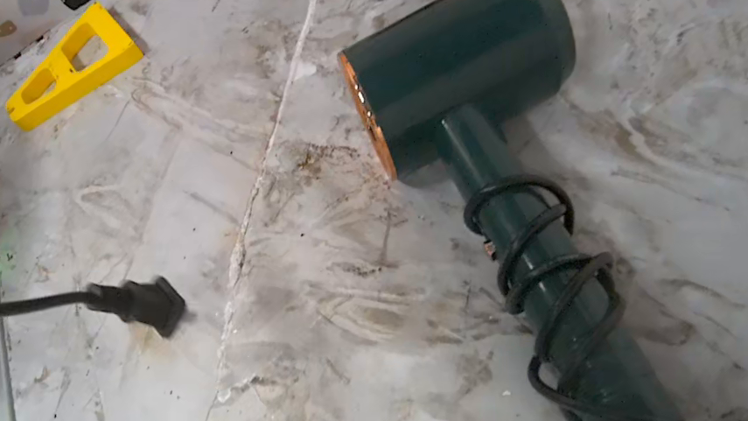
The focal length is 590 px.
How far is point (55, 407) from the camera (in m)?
0.375
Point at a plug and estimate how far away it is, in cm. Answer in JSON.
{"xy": [149, 305], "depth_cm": 36.3}
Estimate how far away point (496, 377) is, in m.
0.284
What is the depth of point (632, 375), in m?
0.230
